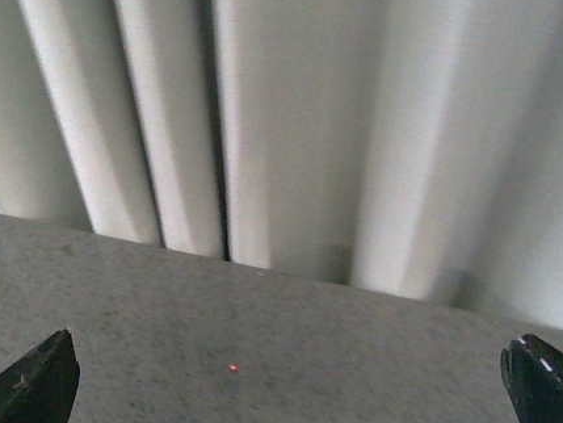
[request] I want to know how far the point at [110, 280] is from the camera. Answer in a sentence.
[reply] The point at [110, 280] is at a depth of 42.5 centimetres.
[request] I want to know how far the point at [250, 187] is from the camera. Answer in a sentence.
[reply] The point at [250, 187] is at a depth of 37.9 centimetres.
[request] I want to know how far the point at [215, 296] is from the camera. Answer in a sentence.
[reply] The point at [215, 296] is at a depth of 41.7 centimetres.
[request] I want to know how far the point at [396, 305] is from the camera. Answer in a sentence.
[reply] The point at [396, 305] is at a depth of 41.4 centimetres.
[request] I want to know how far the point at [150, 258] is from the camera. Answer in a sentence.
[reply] The point at [150, 258] is at a depth of 44.6 centimetres.
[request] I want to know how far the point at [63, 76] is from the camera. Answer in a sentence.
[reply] The point at [63, 76] is at a depth of 34.3 centimetres.
